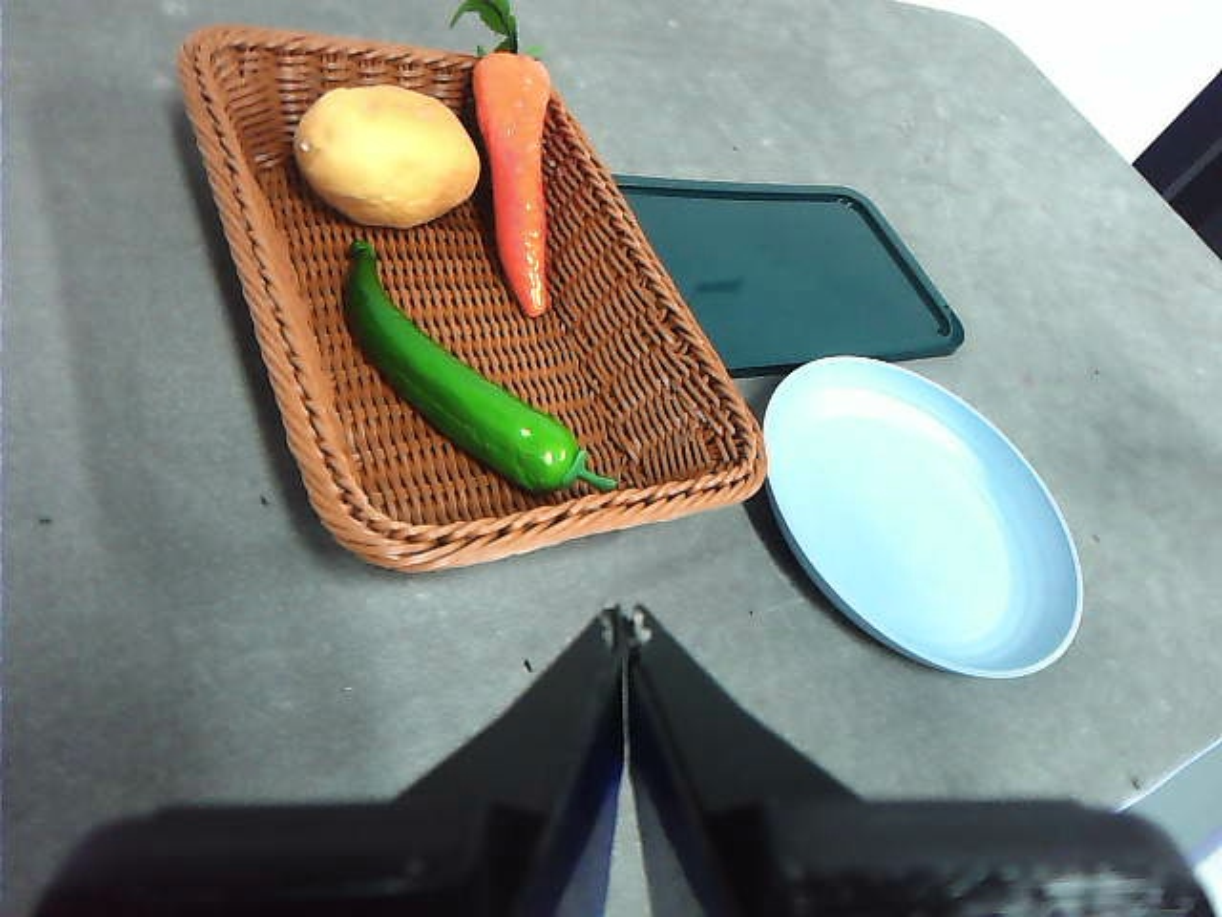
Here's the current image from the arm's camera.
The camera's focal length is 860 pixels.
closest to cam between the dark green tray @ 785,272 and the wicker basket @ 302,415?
The wicker basket.
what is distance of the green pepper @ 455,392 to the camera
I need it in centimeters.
35.7 cm.
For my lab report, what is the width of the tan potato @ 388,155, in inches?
3.4 in.
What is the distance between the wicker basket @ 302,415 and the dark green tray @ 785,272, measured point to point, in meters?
0.364 m.
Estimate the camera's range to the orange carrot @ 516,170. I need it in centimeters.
43.3 cm.
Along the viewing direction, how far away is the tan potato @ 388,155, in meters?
0.393 m.
